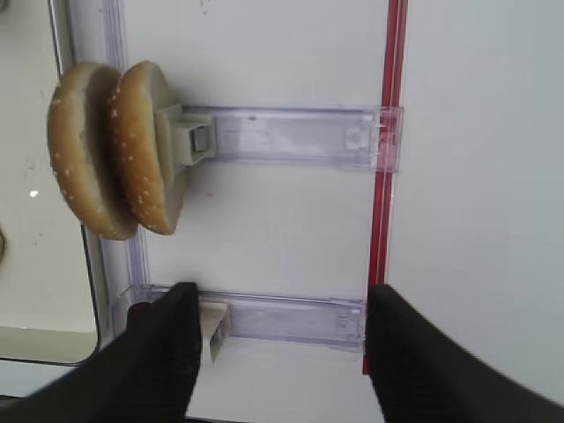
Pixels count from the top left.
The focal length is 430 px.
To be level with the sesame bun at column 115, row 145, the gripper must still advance 9.3 cm.
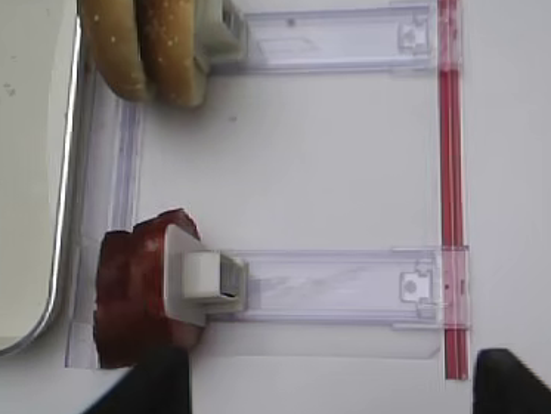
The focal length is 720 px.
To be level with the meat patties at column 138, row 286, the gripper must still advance 16.0 cm.
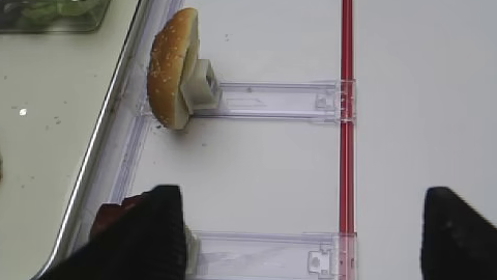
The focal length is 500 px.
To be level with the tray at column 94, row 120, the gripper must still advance 26.8 cm.
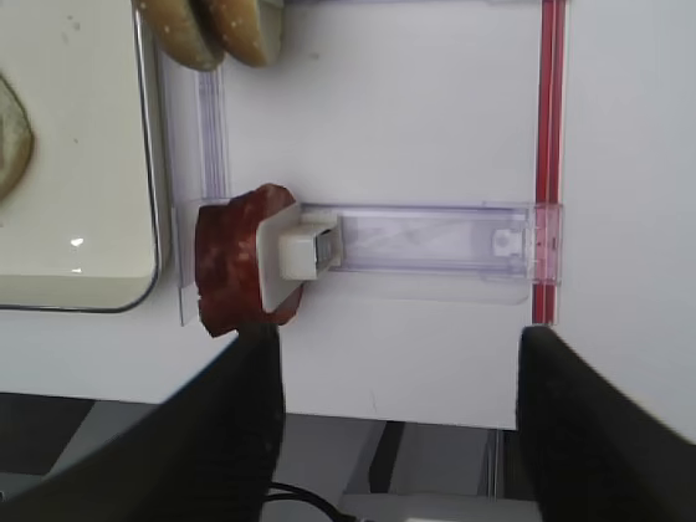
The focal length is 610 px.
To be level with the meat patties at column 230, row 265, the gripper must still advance 12.5 cm.
